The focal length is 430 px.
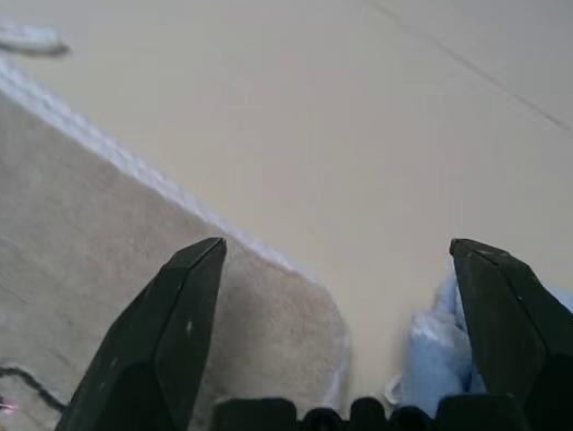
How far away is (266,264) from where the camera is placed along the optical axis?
18.9cm

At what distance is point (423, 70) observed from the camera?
336 mm

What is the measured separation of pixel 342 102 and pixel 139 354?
9.24 inches

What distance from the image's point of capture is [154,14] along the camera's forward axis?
0.283m

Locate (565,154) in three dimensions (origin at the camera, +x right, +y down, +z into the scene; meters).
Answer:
(0.212, -0.046, 0.319)

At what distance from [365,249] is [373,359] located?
5.5 cm

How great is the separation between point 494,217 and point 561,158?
11.1cm

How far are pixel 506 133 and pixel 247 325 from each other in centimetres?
25.0

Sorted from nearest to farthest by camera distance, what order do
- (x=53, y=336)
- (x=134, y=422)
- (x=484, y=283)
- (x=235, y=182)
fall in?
(x=134, y=422), (x=484, y=283), (x=53, y=336), (x=235, y=182)

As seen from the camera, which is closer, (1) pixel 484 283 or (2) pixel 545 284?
(1) pixel 484 283

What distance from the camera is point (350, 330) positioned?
0.181 meters

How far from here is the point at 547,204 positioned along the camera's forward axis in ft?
0.897

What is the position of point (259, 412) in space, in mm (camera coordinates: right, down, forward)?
(-4, 29, 61)

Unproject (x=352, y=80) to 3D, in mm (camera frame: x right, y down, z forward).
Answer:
(46, -94, 299)

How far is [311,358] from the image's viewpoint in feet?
0.552

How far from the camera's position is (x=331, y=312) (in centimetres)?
18.3

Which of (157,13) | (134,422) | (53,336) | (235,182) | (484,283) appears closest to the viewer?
(134,422)

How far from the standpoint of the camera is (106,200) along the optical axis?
0.186 meters

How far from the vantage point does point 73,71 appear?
23.0cm

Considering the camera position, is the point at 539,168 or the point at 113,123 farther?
the point at 539,168

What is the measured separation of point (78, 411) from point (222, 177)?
0.505 feet

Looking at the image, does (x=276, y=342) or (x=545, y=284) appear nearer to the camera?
(x=276, y=342)

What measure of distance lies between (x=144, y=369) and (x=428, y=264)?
0.171 meters
